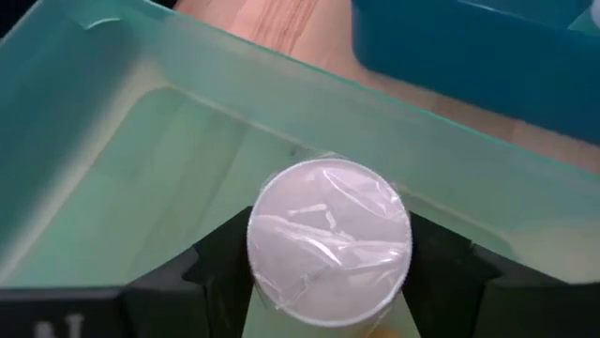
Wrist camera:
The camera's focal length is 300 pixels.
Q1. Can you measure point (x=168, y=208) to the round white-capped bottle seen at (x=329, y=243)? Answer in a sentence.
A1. As the crow flies, point (x=168, y=208) to the round white-capped bottle seen at (x=329, y=243) is 12.5 centimeters.

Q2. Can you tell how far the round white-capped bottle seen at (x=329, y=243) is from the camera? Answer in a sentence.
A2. The estimated depth of the round white-capped bottle seen at (x=329, y=243) from the camera is 8.1 centimeters.

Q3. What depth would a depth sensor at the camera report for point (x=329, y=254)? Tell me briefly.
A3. Measured from the camera, point (x=329, y=254) is 8.0 centimeters away.

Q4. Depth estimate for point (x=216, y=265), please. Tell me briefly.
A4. The z-distance from the camera to point (x=216, y=265) is 6.4 centimeters.

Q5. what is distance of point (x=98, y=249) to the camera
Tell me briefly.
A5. The range from the camera to point (x=98, y=249) is 16.8 centimeters.

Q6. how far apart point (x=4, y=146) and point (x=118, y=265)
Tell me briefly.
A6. The straight-line distance between point (x=4, y=146) and point (x=118, y=265) is 8.0 centimeters.

